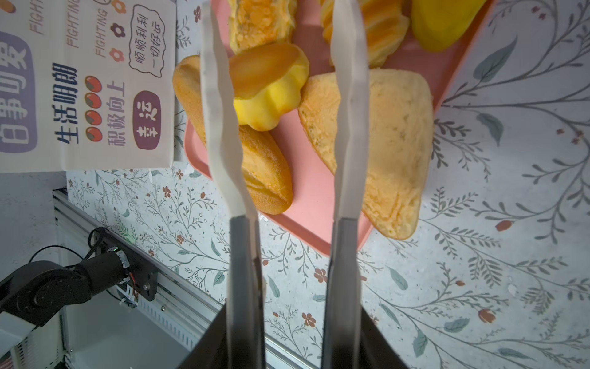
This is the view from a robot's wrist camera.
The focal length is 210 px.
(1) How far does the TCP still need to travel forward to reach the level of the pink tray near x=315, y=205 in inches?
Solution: About 5.4 inches
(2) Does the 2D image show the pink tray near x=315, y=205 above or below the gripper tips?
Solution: Above
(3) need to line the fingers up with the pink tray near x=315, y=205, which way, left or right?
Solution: Right
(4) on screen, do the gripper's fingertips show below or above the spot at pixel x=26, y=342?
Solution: Above
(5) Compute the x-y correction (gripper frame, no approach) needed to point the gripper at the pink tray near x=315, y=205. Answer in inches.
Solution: Right: 1.1 inches and down: 1.7 inches
